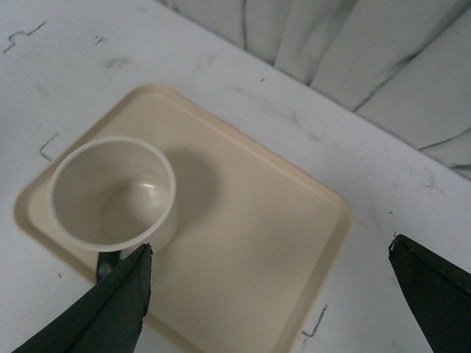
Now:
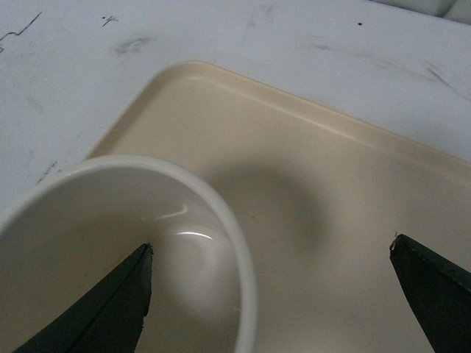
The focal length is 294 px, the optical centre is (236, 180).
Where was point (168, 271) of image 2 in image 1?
[129, 204]
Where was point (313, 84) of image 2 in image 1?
[229, 111]
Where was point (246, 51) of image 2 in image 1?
[192, 82]
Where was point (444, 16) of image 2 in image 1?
[309, 85]
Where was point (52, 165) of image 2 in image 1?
[56, 134]
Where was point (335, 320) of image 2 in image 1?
[216, 235]
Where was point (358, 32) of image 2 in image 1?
[260, 85]
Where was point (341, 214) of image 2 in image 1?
[229, 185]
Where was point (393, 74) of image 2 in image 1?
[274, 114]
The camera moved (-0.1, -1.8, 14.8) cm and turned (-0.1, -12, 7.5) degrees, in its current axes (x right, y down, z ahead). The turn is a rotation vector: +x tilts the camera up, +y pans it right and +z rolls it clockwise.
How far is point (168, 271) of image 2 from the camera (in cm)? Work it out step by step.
In image 1: (129, 204)
Lens distortion: small
With the camera's turn undone = (129, 204) rotated by (0.1, 12, -7.5) degrees = (198, 211)
Disparity in y = 211 - 271 = -60 px
Pixels from centre = 211 - 180 = 31 px
Depth = (focal length * move down - pixels from centre * move ahead) / disparity = (294 * (-1.8) - 31 * 14.8) / (-60) = (-529.2 - 458.8) / (-60) = -988 / (-60) = 16.5 cm
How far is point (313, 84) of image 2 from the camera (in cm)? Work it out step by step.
In image 1: (229, 111)
Lens distortion: small
With the camera's turn undone = (229, 111) rotated by (0.1, 12, -7.5) degrees = (282, 107)
Disparity in x = 282 - 313 = -31 px
Pixels from centre = 282 - 236 = 46 px
Depth = (focal length * move right - pixels from centre * move ahead) / disparity = (294 * (-0.1) - 46 * 14.8) / (-31) = (-29.4 - 680.8) / (-31) = -710.2 / (-31) = 22.9 cm
